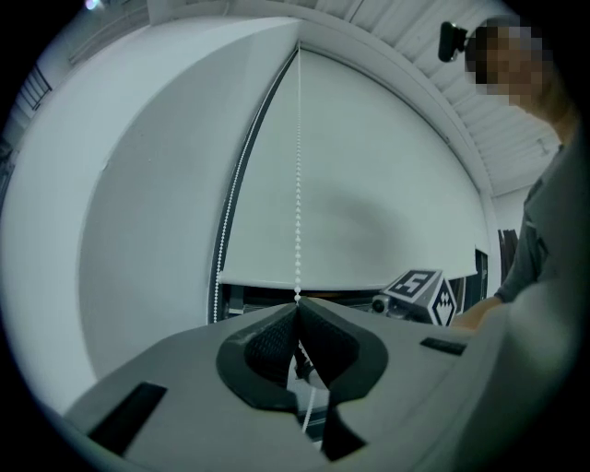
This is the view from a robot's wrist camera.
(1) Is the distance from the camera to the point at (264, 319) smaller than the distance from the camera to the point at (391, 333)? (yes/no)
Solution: No
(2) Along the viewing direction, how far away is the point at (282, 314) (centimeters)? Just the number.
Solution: 8.1
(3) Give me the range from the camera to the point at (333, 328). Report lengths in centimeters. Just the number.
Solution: 6.7
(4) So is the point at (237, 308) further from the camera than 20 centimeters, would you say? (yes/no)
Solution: Yes
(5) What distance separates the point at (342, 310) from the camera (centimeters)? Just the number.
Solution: 8.2
